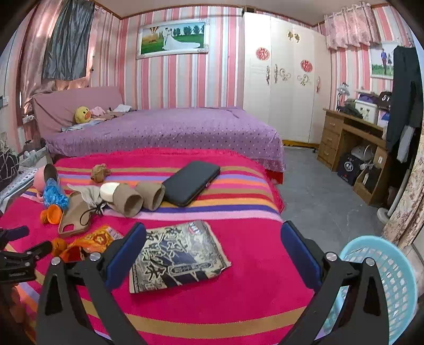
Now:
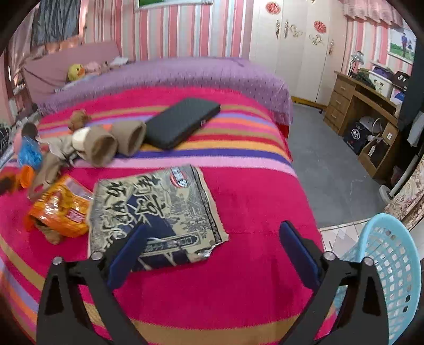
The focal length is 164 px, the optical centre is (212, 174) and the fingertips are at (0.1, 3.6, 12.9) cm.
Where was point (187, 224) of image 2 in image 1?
[203, 256]
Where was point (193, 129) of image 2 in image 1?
[200, 190]
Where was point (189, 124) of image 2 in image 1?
[197, 186]
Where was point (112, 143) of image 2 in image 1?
[139, 199]
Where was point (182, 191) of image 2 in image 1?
[198, 237]
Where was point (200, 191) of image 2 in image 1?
[209, 237]
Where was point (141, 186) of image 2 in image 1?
[168, 234]
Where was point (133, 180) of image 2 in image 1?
[162, 230]
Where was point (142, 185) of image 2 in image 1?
[169, 234]
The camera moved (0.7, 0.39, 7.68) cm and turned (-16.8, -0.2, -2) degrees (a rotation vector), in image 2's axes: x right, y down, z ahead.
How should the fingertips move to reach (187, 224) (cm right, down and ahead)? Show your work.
Match in image 1: (203, 256)
Lens distortion: too large to triangulate
Estimated depth ≈ 12.0 cm
Right of the camera ≈ -1.9 cm
Down from the camera ≈ 3.8 cm
Offset = (right, down, depth) − fingertips = (-1.9, 3.8, 12.0) − (0.1, 3.6, 12.9) = (-2.0, 0.2, -0.9) cm
Between the fingers? maybe
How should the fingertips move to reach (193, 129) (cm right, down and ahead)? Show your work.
Match in image 1: (200, 190)
Lens distortion: too large to triangulate
Estimated depth ≈ 23.3 cm
Right of the camera ≈ -2.8 cm
Down from the camera ≈ -6.6 cm
Offset = (right, down, depth) − fingertips = (-2.8, -6.6, 23.3) − (0.1, 3.6, 12.9) = (-2.9, -10.2, 10.4) cm
Between the fingers? no
